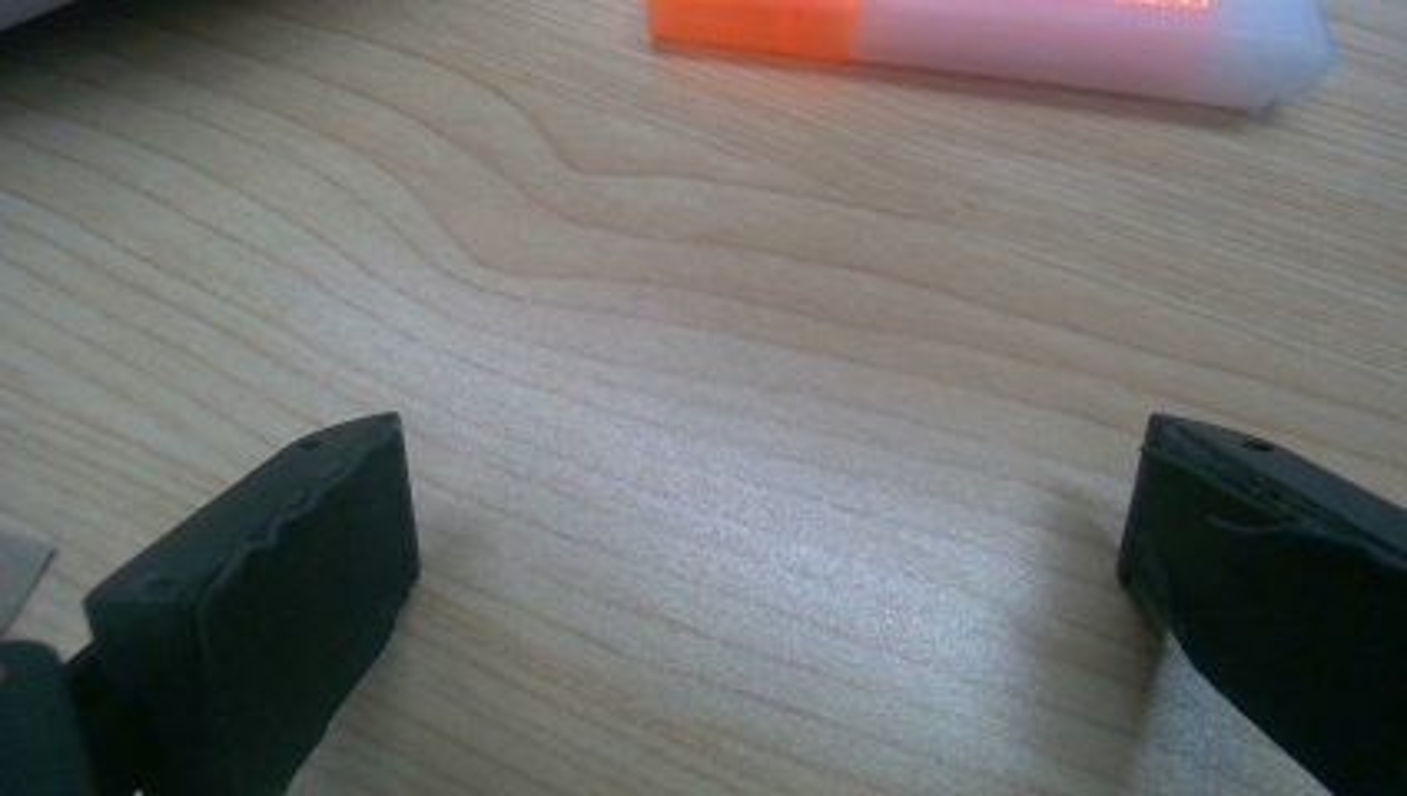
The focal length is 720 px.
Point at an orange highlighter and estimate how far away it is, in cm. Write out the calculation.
Position in the image: (993, 34)
Edges: (764, 56), (1332, 56)
Apparent size = 1332 - 764 = 568 px
Physical size: about 9.8 cm
Distance = focal length * physical size / apparent size = 720 * 9.8 / 568 = 12.4 cm
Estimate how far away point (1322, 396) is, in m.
0.108
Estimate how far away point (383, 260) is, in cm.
11.9
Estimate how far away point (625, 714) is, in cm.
8.8
